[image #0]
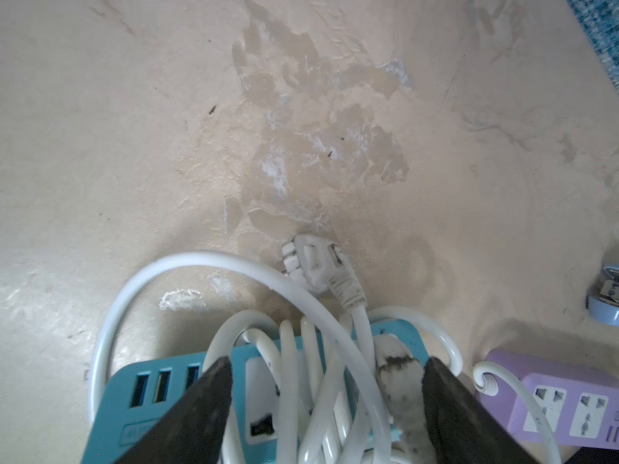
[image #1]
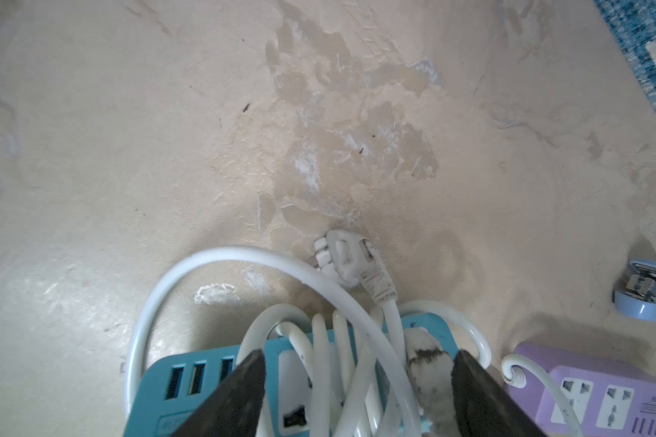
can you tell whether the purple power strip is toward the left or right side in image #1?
right
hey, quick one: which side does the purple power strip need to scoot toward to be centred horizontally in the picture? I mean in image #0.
left
